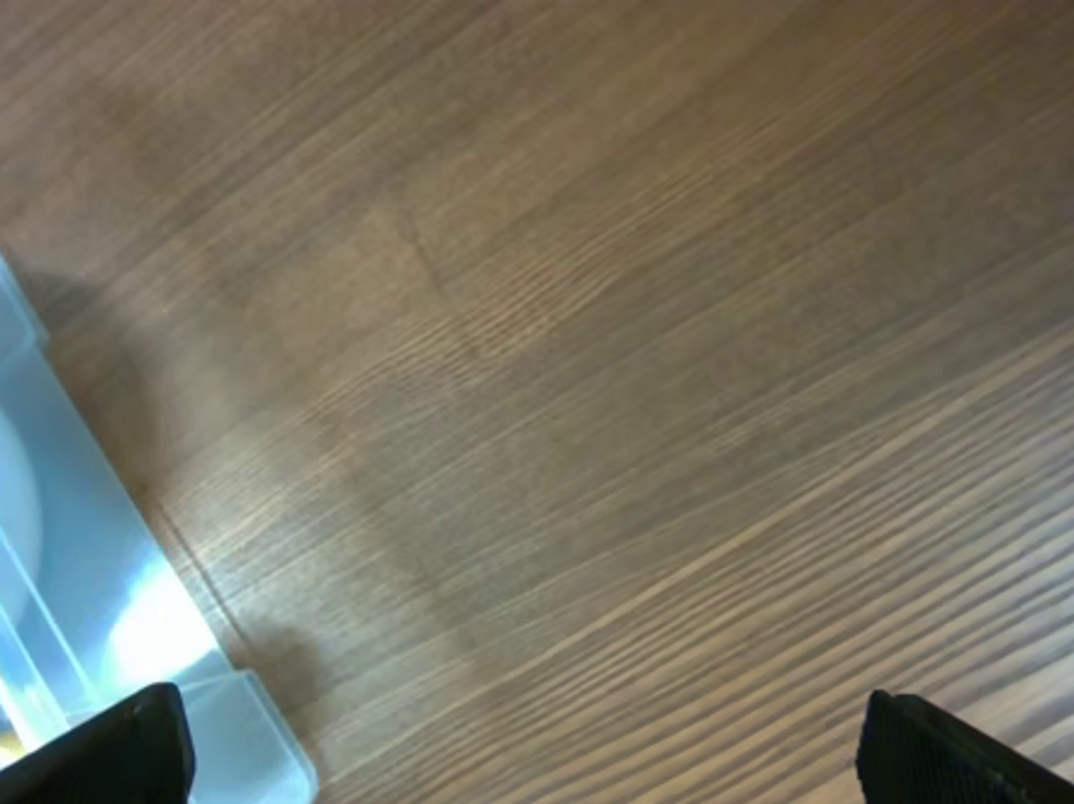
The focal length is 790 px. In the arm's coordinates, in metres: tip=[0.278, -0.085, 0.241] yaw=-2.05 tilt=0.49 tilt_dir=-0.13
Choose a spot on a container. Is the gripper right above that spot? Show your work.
Container: pixel (25, 539)
Where the gripper would land: (651, 535)
Offset right in the picture ≈ -0.236 m
Offset up in the picture ≈ -0.001 m
Picture right, in the arm's axes = (cos(yaw), sin(yaw)) = (cos(-2.05), sin(-2.05)) = (-0.461, -0.887)
Picture up, in the arm's axes = (-sin(yaw), cos(yaw)) = (0.887, -0.461)
Move = offset right × picture right + offset up × picture up = -0.236 × (-0.461, -0.887) + (-0.001) × (0.887, -0.461) = (0.108, 0.210) m
Target = tip + move = (0.278, -0.085) + (0.108, 0.210) = (0.386, 0.125) m
Distance to move = √(0.108² + 0.210²) = 0.236 m
Lined up (within 0.02 m)? 0.236 ≥ 0.02, so no
